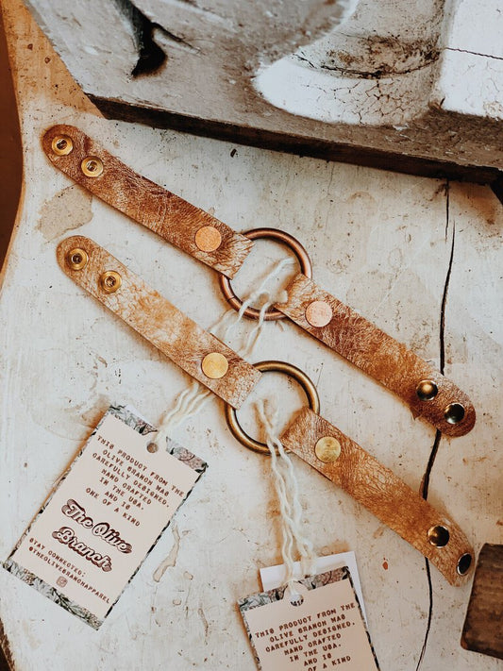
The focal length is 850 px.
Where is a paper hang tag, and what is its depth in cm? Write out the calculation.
Location: (321, 566)
Edges: (260, 572), (359, 574)
Apparent size = √((359 - 260)² + (574 - 572)²) = 99 px
Actual size ≈ 4.2 cm
Distance = focal length · actual size / apparent size = 850 · 4.2 / 99 = 36.1 cm
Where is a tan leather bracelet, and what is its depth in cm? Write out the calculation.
Location: (231, 258)
Edges: (46, 133), (473, 420)
Apparent size = √((473 - 46)² + (420 - 133)²) = 514 px
Actual size ≈ 22.2 cm
Distance = focal length · actual size / apparent size = 850 · 22.2 / 514 = 36.7 cm
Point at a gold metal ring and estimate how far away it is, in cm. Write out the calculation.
Location: (275, 369)
Edges: (236, 438), (303, 372)
Apparent size = √((303 - 236)² + (438 - 372)²) = 94 px
Actual size ≈ 4.1 cm
Distance = focal length · actual size / apparent size = 850 · 4.1 / 94 = 37.1 cm
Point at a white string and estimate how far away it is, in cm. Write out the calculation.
Location: (287, 499)
Edges: (266, 401), (294, 592)
Apparent size = √((294 - 266)² + (592 - 401)²) = 193 px
Actual size ≈ 8.3 cm
Distance = focal length · actual size / apparent size = 850 · 8.3 / 193 = 36.6 cm
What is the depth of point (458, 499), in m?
0.364
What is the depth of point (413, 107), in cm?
32.3
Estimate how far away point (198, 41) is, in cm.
31.2
